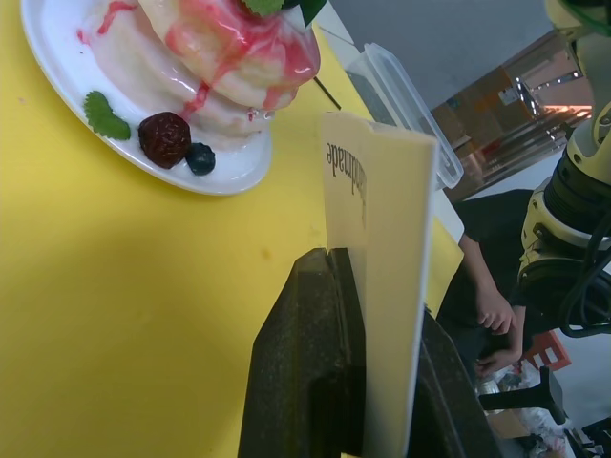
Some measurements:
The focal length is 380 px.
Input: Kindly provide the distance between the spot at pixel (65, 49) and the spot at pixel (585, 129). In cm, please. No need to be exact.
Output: 28
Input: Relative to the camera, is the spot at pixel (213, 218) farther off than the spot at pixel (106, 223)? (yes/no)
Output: Yes
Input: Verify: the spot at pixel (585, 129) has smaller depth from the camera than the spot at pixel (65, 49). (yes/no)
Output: No
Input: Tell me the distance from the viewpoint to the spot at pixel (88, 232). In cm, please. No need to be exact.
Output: 13
